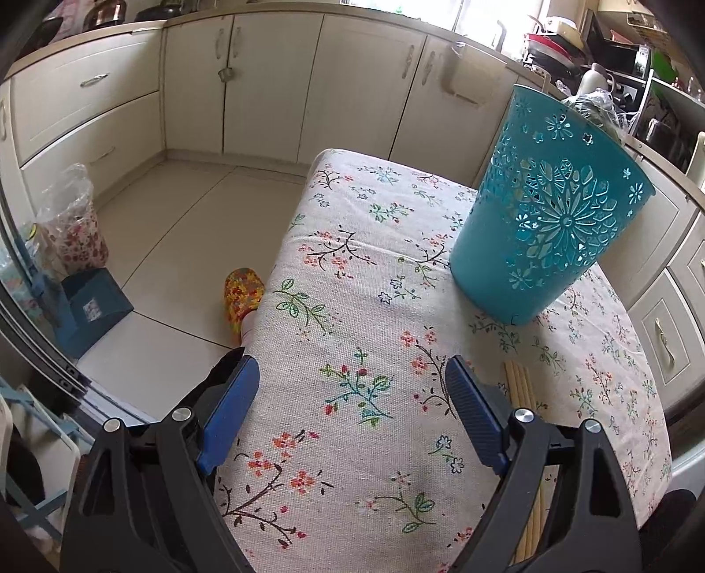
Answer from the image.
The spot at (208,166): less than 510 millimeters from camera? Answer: no
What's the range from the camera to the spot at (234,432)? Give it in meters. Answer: Looks like 0.082 meters.
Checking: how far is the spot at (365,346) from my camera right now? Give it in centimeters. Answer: Its depth is about 15.3 centimeters.
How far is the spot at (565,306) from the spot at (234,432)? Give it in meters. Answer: Best guess: 0.324 meters.
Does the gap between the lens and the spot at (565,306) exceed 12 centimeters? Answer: yes
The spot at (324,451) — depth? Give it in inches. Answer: Somewhere near 4.2 inches.
